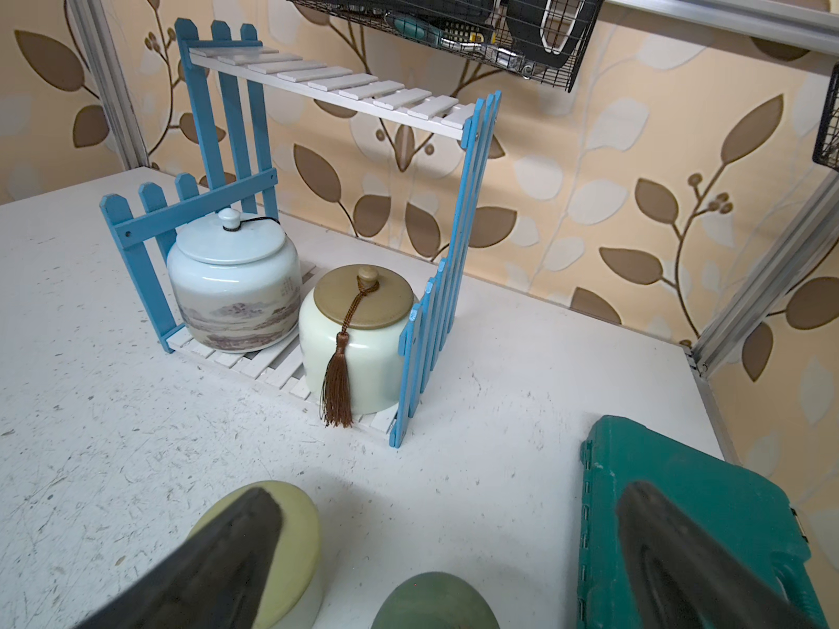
1. I need to point straight at the lid knob at <229, 215>. How much left/right, how much up/down?
21.7 cm to the left and 0.8 cm up.
2. Please estimate how far the lid knob at <229, 215> lies ahead of the gripper tips along its pointing axis.
29.1 cm.
